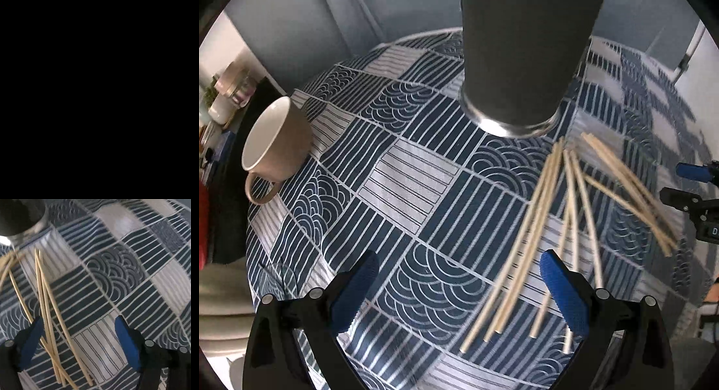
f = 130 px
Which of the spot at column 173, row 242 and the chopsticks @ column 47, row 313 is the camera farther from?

The spot at column 173, row 242

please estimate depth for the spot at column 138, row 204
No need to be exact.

218 mm

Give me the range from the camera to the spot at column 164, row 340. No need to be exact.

158 mm

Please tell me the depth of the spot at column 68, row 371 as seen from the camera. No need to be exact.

138 mm

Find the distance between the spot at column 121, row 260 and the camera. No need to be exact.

179 mm

